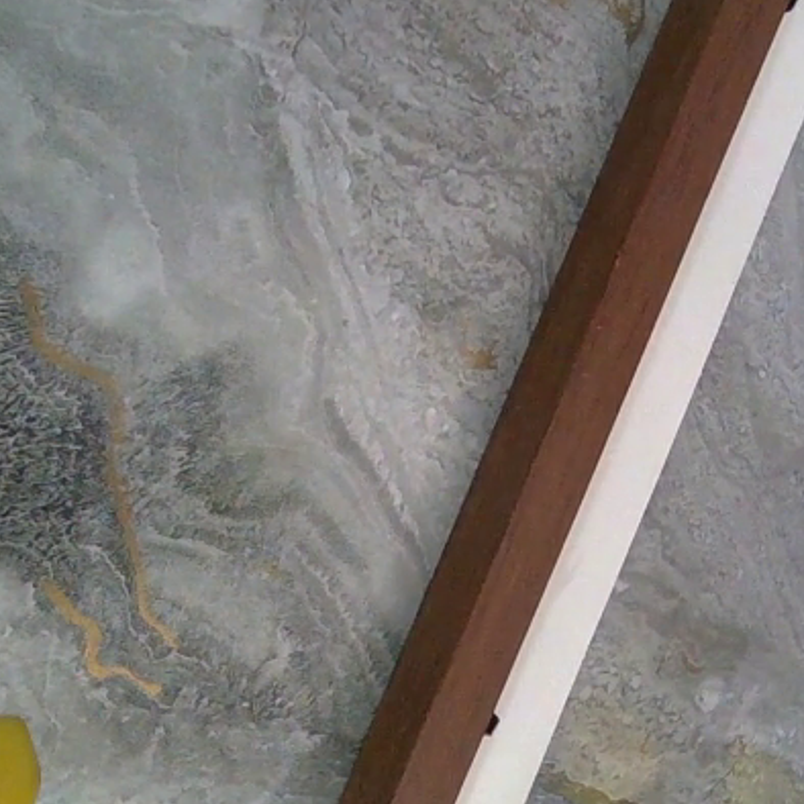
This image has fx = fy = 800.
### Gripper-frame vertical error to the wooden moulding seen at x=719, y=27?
You'd move 8.1 cm up.

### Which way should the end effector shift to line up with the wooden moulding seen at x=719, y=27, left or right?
Easy: right.

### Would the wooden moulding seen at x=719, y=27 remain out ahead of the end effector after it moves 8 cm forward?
Yes.

